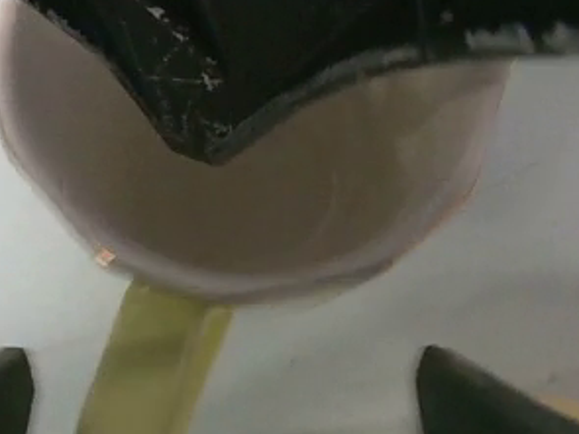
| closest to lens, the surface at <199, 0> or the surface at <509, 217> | The surface at <199, 0>. |
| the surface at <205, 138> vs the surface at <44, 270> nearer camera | The surface at <205, 138>. |
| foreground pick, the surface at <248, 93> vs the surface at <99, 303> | The surface at <248, 93>. |
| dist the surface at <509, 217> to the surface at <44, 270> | 15 cm. |
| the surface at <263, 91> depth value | 11 cm. |
